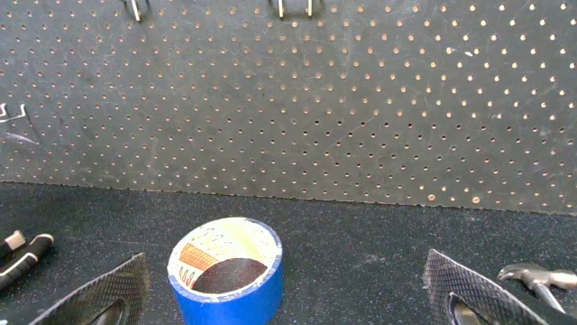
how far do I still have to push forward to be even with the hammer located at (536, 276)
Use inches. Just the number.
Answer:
4.4
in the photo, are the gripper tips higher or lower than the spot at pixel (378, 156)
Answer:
lower
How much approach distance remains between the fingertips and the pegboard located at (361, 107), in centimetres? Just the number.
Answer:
23.9
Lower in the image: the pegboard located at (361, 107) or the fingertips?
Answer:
the fingertips
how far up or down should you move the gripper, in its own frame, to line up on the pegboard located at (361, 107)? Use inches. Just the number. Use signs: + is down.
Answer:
0.9
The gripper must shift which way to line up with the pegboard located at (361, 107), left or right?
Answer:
right
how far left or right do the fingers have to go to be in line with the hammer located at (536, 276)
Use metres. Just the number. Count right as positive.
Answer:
0.219
